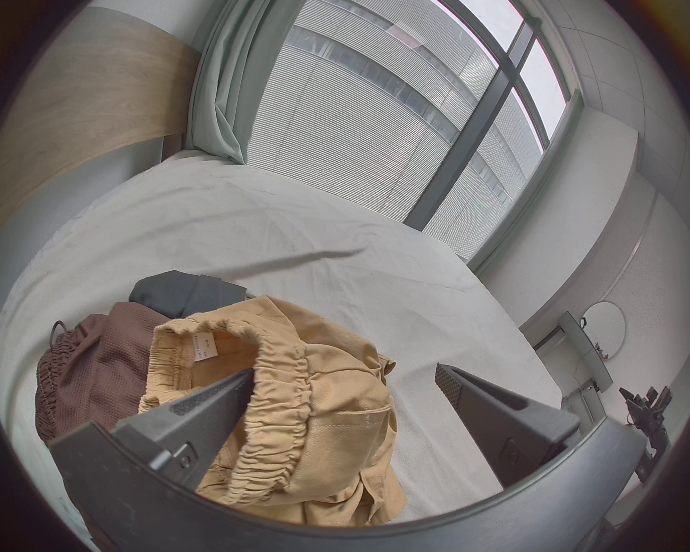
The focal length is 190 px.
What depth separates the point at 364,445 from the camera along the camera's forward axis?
81mm

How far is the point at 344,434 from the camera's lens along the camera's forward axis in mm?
76

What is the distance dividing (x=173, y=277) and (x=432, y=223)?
1622 millimetres

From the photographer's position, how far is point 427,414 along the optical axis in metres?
0.254

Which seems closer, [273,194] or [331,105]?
[273,194]

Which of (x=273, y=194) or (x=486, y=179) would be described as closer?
(x=273, y=194)

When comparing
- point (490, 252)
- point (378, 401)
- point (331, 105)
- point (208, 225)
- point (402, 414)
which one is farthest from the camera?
point (490, 252)

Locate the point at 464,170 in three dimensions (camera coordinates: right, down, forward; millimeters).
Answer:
(914, -811, 1151)

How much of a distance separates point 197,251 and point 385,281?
44.8cm

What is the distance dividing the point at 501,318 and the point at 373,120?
1.334 meters

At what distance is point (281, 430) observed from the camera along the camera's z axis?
0.062m

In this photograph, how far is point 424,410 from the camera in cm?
25.7

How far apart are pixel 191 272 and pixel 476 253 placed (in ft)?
7.421

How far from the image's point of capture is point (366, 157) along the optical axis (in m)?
1.028

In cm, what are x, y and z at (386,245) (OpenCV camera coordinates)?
(17.1, -12.7, 74.6)

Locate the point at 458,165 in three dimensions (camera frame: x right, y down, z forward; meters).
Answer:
(0.825, -0.800, 1.095)

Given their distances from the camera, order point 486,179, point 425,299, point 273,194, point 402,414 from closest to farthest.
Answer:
point 402,414
point 425,299
point 273,194
point 486,179

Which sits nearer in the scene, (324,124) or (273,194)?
(273,194)

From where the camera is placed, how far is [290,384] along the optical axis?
0.077 meters

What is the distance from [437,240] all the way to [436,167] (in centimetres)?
60.2

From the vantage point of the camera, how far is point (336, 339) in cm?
22.0

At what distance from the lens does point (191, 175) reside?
459 mm

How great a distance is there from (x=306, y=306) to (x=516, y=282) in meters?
2.191
